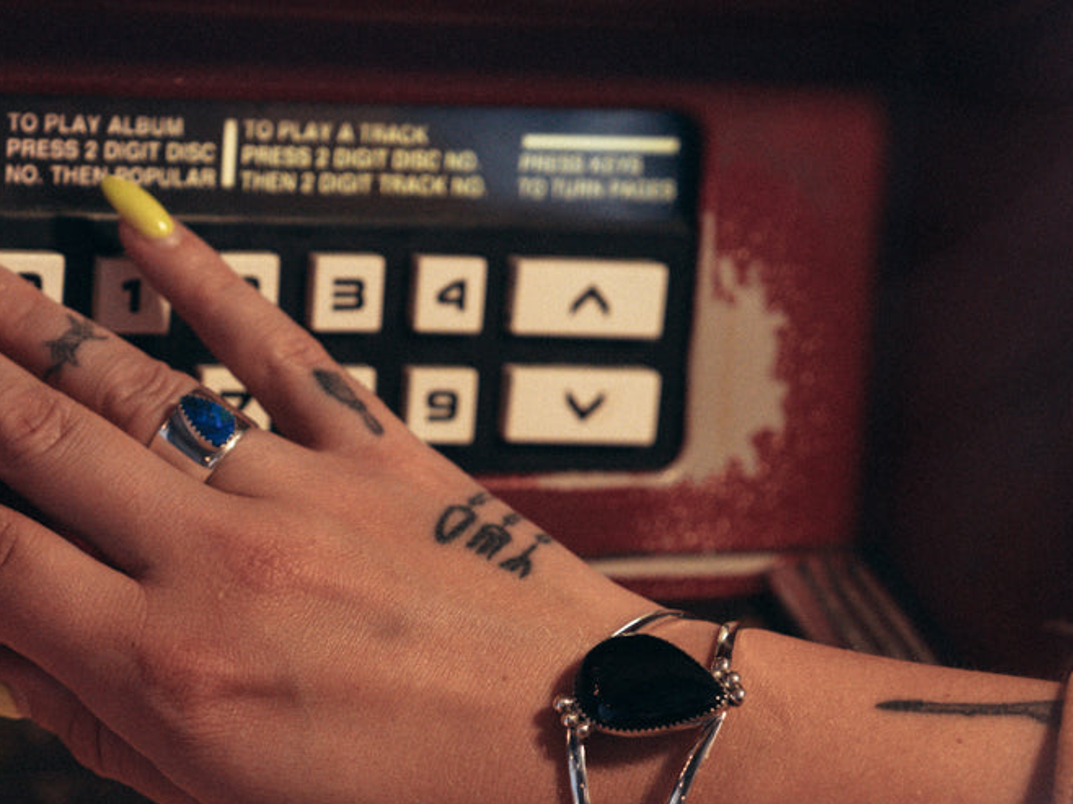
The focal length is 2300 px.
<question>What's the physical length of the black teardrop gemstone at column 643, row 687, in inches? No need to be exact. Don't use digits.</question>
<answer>one inch</answer>
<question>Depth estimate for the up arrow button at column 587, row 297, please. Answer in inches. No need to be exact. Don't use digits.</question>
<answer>nineteen inches</answer>
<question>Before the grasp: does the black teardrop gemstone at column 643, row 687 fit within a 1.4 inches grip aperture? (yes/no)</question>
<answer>yes</answer>
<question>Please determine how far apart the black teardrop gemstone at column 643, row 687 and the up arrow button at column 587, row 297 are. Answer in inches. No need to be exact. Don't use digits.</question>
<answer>four inches</answer>
